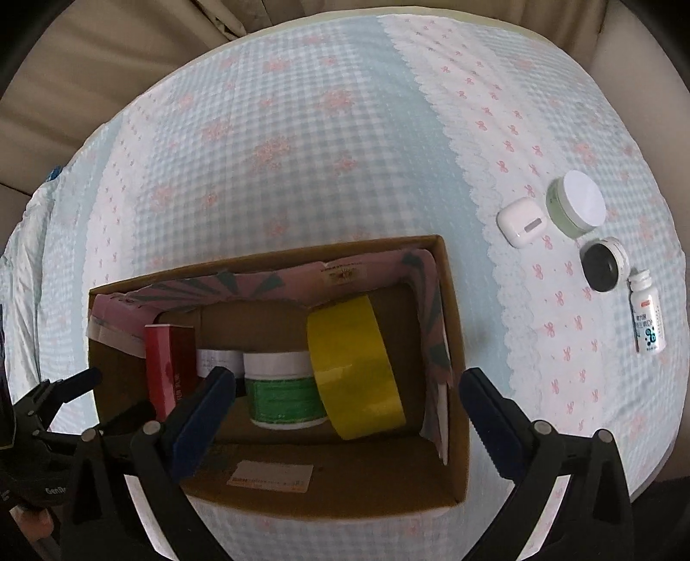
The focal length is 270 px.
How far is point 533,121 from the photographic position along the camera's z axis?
22.1 centimetres

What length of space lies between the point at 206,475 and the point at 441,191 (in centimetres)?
32.6

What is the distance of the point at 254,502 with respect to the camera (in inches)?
5.09

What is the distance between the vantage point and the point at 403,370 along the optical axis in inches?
8.34

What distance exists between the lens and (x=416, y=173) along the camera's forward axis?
23.4cm

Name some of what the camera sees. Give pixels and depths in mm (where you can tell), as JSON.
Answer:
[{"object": "open cardboard box", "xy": [453, 302], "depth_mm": 130}, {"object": "black-lidded jar", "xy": [602, 266]}, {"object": "white-lidded jar", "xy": [578, 207]}, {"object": "small white bottle", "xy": [647, 319]}, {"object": "white lid", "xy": [277, 364], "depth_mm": 169}, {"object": "white earbud case", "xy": [522, 222], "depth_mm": 203}]

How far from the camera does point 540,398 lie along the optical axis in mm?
186

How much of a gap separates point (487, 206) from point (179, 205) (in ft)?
1.138

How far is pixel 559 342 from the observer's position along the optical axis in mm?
192

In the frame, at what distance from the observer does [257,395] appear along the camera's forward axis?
0.547 ft

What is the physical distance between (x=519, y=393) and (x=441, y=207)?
0.189 meters

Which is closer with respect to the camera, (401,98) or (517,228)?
(517,228)

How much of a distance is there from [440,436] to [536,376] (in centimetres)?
13.2

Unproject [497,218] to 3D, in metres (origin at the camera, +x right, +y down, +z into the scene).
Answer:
(0.147, -0.073, 0.218)

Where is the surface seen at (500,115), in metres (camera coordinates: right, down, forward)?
(0.193, -0.220, 0.228)

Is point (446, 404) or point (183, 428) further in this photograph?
point (446, 404)

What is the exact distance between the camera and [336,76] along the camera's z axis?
263 millimetres

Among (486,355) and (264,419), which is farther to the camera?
(486,355)
